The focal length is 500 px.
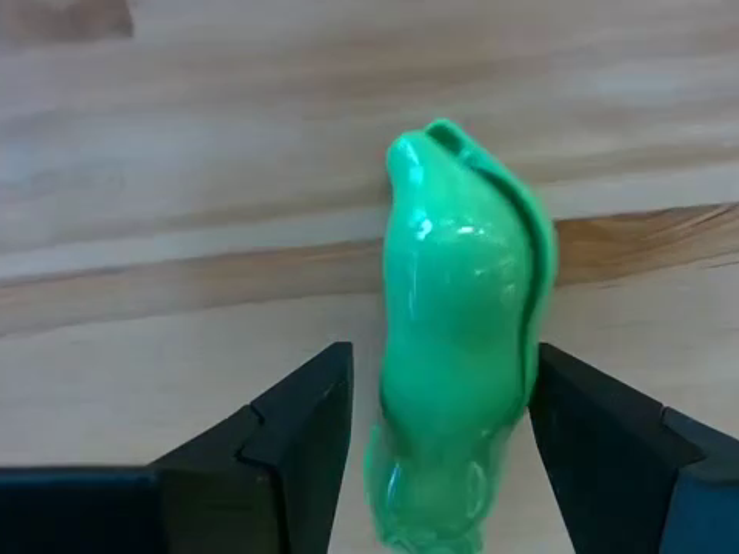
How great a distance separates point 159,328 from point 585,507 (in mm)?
101

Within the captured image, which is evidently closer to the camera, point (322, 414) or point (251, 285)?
point (322, 414)

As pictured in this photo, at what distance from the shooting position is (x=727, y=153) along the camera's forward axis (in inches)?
3.95

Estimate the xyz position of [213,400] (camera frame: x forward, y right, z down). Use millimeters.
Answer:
(132, -40, 32)

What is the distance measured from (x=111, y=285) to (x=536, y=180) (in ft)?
0.33

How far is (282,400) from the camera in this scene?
7.6cm

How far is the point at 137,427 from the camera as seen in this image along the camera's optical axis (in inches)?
5.39

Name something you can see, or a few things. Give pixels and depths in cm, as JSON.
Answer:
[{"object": "green toy pod", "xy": [461, 322], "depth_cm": 8.5}]

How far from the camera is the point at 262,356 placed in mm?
126

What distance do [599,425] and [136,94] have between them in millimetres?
107

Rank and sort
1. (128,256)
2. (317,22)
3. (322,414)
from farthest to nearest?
(128,256) → (317,22) → (322,414)

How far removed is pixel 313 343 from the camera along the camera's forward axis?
0.407ft

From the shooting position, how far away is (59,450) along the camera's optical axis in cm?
14.1

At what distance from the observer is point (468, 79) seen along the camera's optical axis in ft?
0.33

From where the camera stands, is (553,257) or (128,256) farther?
(128,256)

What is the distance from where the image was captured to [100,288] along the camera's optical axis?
0.401ft

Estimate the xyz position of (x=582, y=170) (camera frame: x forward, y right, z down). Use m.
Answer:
(0.104, 0.046, -0.023)

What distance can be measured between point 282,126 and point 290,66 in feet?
0.04
